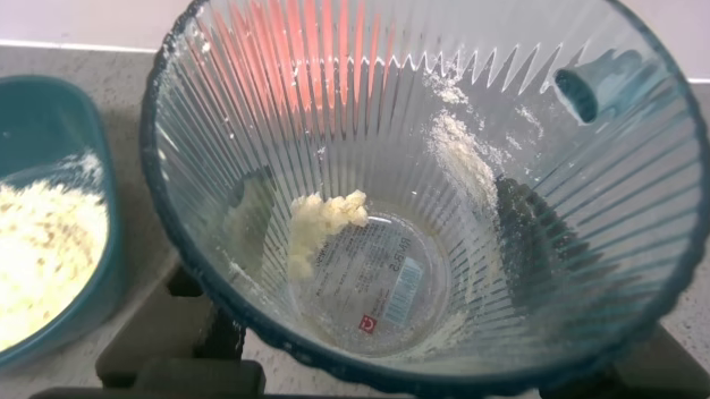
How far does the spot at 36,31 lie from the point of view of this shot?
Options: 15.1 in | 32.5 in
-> 15.1 in
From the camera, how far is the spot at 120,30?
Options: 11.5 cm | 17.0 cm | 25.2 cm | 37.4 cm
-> 37.4 cm
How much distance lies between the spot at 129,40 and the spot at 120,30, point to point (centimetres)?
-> 1.3 cm
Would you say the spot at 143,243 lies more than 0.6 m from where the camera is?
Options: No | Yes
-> No
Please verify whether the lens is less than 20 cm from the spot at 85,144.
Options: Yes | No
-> No
